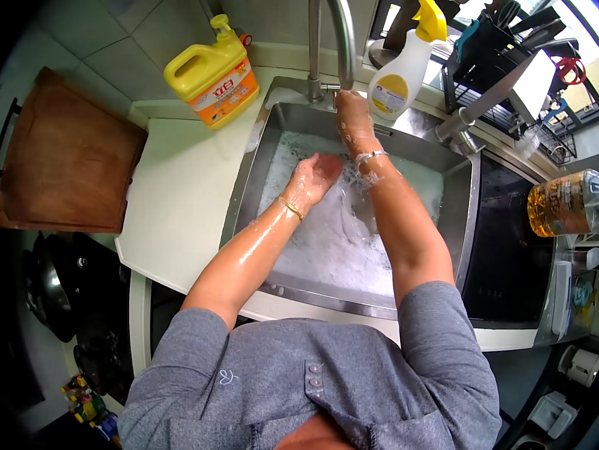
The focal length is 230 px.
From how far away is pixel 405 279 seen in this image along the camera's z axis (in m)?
0.27

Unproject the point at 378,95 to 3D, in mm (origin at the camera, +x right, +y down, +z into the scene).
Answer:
(154, -261, 393)

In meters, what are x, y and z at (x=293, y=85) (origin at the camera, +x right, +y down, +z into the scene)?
(-0.020, -0.331, 0.481)

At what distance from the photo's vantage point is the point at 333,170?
0.46m

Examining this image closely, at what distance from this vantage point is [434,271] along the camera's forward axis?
248 millimetres

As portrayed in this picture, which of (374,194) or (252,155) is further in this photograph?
(252,155)

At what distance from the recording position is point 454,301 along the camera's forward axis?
0.20m

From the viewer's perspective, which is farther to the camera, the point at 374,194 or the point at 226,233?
the point at 226,233

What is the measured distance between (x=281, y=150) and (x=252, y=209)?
0.19 meters

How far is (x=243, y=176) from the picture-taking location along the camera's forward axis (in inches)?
18.69

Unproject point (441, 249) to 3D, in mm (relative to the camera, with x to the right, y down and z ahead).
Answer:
(182, 31, 257)

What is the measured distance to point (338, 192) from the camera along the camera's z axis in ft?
2.01

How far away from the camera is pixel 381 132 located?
497 mm

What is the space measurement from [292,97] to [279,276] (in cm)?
42.2

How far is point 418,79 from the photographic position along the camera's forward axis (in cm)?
30.8

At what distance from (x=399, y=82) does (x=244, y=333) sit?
0.46 m

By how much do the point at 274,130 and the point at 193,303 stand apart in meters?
0.51

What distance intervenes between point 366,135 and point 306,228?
0.31 meters

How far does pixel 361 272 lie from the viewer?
587 millimetres

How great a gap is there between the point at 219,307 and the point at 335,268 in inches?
14.78

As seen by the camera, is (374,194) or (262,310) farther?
(262,310)
